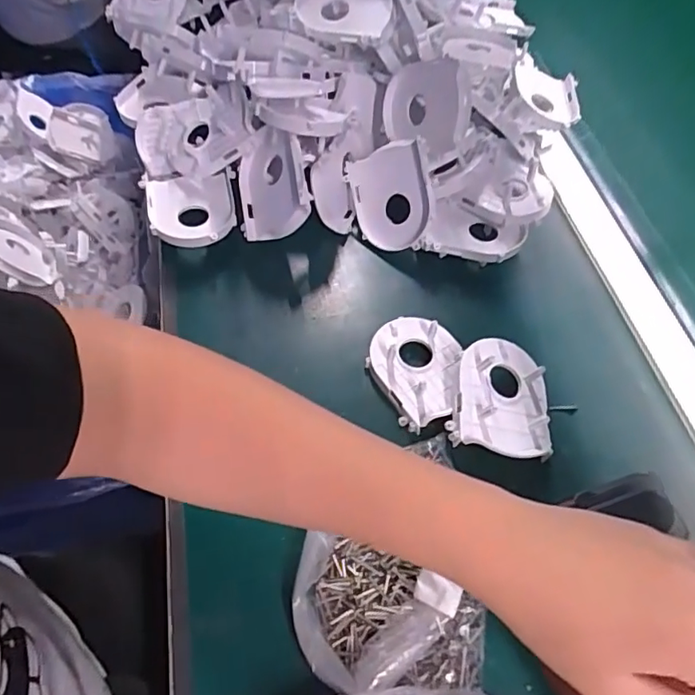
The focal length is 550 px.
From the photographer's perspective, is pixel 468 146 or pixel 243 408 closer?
pixel 243 408

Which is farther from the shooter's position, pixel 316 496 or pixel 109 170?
pixel 109 170

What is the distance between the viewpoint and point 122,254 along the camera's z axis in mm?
702

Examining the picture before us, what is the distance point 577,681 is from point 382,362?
8.42 inches

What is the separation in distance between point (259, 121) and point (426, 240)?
0.15 metres

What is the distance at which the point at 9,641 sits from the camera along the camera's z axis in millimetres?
221

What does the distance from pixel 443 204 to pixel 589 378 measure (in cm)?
17.2

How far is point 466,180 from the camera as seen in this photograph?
431 millimetres

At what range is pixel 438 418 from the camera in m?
0.36

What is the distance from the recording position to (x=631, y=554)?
22.6 cm

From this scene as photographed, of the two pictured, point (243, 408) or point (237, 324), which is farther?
point (237, 324)

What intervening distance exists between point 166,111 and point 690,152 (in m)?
1.34

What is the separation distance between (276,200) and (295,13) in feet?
0.50

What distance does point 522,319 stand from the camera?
41.9 cm

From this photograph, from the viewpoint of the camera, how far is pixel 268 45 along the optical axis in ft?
1.38

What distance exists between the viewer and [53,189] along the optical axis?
0.70 m

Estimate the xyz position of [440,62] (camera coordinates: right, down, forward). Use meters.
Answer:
(0.066, -0.203, 0.396)

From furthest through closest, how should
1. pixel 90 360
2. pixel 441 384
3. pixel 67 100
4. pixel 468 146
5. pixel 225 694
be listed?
1. pixel 67 100
2. pixel 468 146
3. pixel 441 384
4. pixel 225 694
5. pixel 90 360

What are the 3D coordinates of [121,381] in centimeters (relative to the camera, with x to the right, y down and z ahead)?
(-10.4, 1.6, 25.6)

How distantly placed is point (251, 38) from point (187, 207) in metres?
0.14

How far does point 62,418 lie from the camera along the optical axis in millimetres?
239

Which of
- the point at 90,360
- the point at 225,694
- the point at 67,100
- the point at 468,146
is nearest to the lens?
the point at 90,360

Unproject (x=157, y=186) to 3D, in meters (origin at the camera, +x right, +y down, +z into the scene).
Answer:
(-0.153, -0.130, 0.446)
